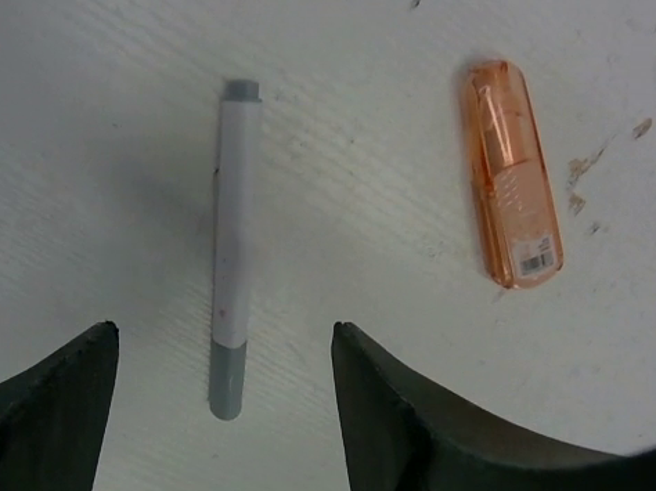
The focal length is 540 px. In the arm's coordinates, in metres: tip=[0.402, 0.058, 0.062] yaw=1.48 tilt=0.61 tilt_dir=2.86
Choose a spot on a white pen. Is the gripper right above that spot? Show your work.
White pen: at (233, 238)
Where the gripper would land: (218, 275)
Offset right in the image ≈ 0.006 m
Offset up in the image ≈ 0.014 m
Image right, in the arm's axes = (cos(yaw), sin(yaw)) = (cos(1.48), sin(1.48)) = (0.091, 0.996)
Image up, in the arm's axes = (-sin(yaw), cos(yaw)) = (-0.996, 0.091)
Move = offset right × image right + offset up × image up = 0.006 × (0.091, 0.996) + 0.014 × (-0.996, 0.091) = (-0.013, 0.007) m
Goal = tip + move = (0.402, 0.058) + (-0.013, 0.007) = (0.389, 0.065) m
Distance to move = √((-0.013)² + 0.007²) = 0.015 m
Lined up (within 0.02 m)? 0.015 < 0.02, so yes
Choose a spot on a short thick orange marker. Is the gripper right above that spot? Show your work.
Short thick orange marker: at (514, 176)
Where the gripper would land: (218, 275)
Offset right in the image ≈ 0.105 m
Offset up in the image ≈ 0.037 m
Image right, in the arm's axes = (cos(yaw), sin(yaw)) = (cos(1.48), sin(1.48)) = (0.091, 0.996)
Image up, in the arm's axes = (-sin(yaw), cos(yaw)) = (-0.996, 0.091)
Move = offset right × image right + offset up × image up = 0.105 × (0.091, 0.996) + 0.037 × (-0.996, 0.091) = (-0.027, 0.108) m
Goal = tip + move = (0.402, 0.058) + (-0.027, 0.108) = (0.375, 0.166) m
Distance to move = √((-0.027)² + 0.108²) = 0.111 m
Lined up (within 0.02 m)? 0.111 ≥ 0.02, so no
